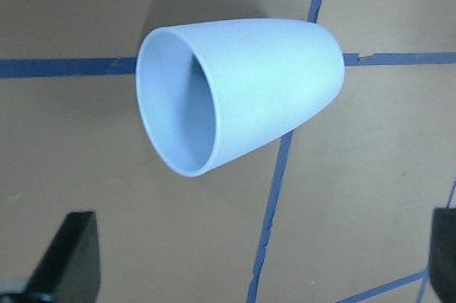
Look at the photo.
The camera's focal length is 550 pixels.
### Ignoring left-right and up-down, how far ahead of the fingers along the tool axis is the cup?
0.122 meters more.

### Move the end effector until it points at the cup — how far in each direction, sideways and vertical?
Translate 0.015 meters left and 0.013 meters up.

